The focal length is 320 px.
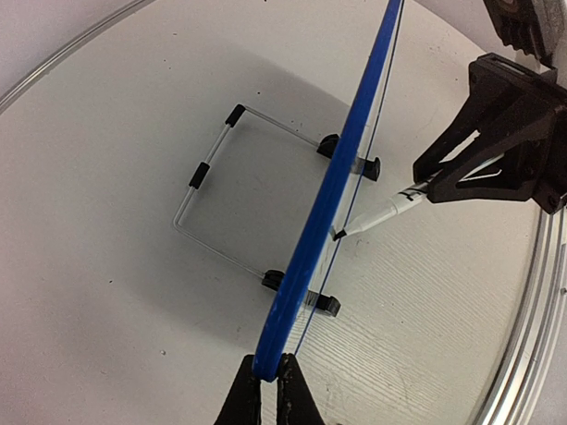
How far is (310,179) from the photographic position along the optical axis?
1.097 feet

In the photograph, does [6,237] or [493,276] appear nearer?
[6,237]

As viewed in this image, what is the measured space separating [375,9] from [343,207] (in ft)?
1.383

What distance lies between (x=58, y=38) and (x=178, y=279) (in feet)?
1.413

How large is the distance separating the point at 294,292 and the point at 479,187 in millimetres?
139

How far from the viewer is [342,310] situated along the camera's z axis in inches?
11.52

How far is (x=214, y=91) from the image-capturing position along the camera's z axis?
354mm

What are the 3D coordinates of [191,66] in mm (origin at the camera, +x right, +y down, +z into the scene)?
(-117, -187, 362)

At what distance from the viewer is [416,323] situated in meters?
0.300

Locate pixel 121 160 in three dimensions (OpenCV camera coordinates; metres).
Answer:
(-0.173, -0.055, 0.303)

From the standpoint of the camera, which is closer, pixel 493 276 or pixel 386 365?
pixel 386 365

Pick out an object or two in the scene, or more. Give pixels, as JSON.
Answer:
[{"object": "wire stand", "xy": [198, 176]}]

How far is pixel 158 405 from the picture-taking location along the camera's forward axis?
0.231m

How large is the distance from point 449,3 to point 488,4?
0.575 meters

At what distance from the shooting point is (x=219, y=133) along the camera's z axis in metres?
0.334

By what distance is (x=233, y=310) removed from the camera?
27.4 cm

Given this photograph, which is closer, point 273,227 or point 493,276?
point 273,227

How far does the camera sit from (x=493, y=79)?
148 mm
